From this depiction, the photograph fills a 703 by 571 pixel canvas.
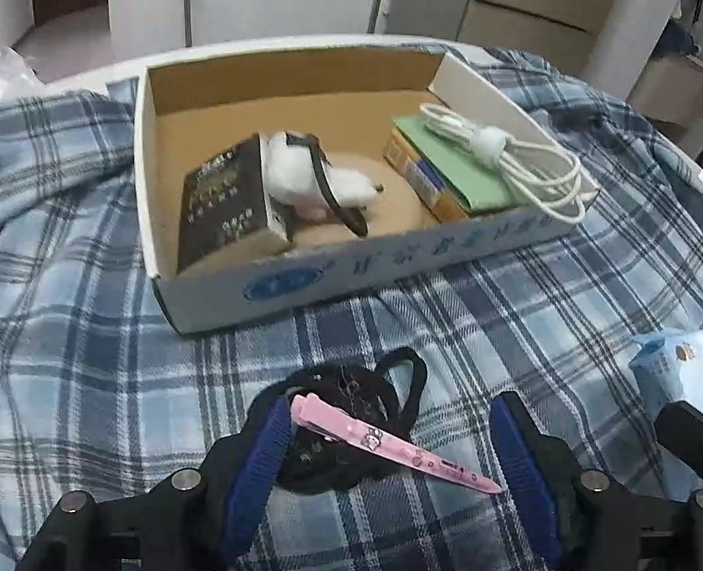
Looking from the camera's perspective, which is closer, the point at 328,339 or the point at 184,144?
the point at 328,339

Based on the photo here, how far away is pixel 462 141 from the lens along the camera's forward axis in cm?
21.3

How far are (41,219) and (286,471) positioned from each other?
184 millimetres

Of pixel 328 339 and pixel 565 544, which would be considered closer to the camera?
pixel 565 544

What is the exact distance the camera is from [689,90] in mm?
1374

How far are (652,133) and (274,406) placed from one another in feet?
1.292

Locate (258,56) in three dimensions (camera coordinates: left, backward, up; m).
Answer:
(0.066, -0.245, 0.155)

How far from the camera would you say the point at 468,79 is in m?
0.284

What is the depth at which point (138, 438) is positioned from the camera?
0.433 ft

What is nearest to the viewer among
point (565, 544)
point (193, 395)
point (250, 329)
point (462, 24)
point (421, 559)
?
point (565, 544)

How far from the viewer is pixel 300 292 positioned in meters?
0.164

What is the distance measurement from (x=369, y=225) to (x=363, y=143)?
0.095m

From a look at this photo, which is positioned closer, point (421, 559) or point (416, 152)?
point (421, 559)

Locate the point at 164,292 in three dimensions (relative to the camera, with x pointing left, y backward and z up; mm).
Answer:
(64, -132, -2)

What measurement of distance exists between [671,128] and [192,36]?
2.552 metres

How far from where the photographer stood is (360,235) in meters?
0.167

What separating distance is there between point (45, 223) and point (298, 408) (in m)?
0.175

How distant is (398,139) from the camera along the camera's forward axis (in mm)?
235

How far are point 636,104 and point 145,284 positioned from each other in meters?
2.011

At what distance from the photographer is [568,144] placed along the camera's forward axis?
1.083ft

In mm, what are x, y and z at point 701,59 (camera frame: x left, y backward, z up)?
(-1740, -1275, 1183)

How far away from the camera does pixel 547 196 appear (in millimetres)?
179

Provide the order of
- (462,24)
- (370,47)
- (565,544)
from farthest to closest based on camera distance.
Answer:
(462,24)
(370,47)
(565,544)
